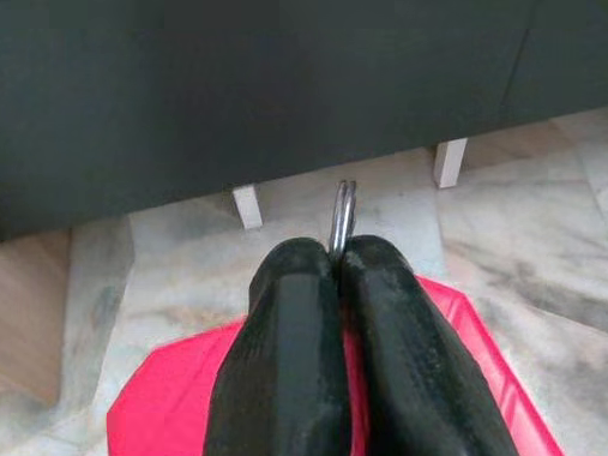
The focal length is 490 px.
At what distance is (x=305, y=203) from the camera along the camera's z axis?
99.1cm

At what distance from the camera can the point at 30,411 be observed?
78.6cm

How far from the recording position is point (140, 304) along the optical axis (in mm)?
885

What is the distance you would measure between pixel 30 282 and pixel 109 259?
17.5 centimetres

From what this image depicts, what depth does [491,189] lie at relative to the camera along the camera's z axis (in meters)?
0.973

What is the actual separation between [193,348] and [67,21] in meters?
0.363

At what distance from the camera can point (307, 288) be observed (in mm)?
66

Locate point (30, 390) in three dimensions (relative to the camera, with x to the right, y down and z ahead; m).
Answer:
(-0.406, 0.242, 0.727)

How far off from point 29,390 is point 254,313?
80.1 cm

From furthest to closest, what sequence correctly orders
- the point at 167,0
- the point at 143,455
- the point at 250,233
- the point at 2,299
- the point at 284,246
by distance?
1. the point at 250,233
2. the point at 2,299
3. the point at 167,0
4. the point at 143,455
5. the point at 284,246

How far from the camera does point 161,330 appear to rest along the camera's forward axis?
2.787 feet

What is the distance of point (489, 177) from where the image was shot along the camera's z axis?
3.257 ft

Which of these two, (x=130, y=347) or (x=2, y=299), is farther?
(x=130, y=347)

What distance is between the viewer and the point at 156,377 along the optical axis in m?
0.337

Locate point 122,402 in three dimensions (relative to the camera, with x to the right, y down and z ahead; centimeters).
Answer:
(-12.2, 11.8, 33.0)

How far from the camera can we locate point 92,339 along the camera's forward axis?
2.798 feet

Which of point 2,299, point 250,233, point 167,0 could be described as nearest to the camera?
point 167,0

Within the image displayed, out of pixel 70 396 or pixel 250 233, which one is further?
pixel 250 233

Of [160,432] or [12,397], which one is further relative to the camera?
[12,397]

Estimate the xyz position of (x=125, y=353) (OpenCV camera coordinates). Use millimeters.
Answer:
(-304, 214, 831)

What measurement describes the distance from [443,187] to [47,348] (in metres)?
0.777

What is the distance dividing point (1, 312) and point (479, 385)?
31.10 inches

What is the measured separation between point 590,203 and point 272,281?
1031 millimetres
